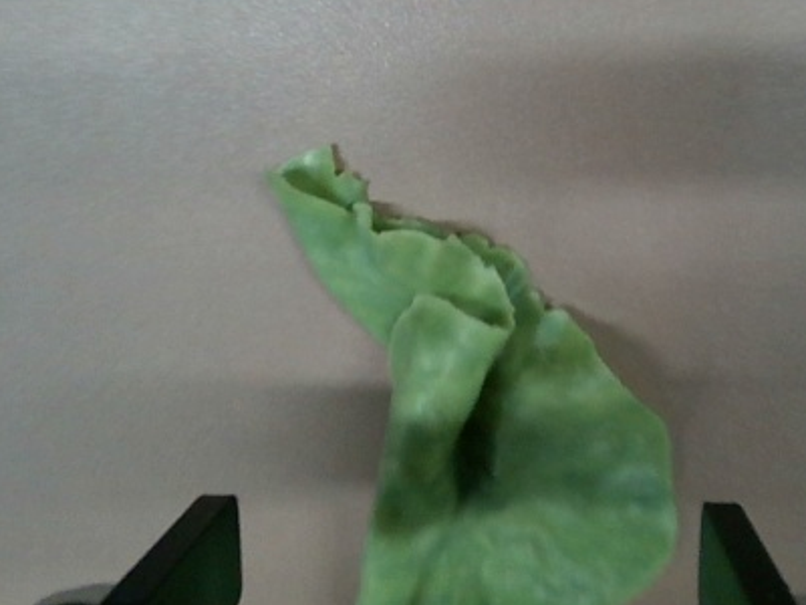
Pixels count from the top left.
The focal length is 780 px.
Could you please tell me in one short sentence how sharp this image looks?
The image looks rather soft and slightly blurry, with little fine detail.
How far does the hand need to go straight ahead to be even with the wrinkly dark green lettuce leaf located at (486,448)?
about 28 millimetres
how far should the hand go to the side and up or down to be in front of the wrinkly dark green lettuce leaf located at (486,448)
2 millimetres right, 10 millimetres up
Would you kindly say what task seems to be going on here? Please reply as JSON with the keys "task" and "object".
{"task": "reaching to pick up", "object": "green leaf"}
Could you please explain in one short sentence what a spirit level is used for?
A spirit level is used to check whether a surface is perfectly horizontal or vertical.
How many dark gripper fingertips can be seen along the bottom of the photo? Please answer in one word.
Two
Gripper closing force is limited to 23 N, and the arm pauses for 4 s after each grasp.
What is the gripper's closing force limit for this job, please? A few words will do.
23 N
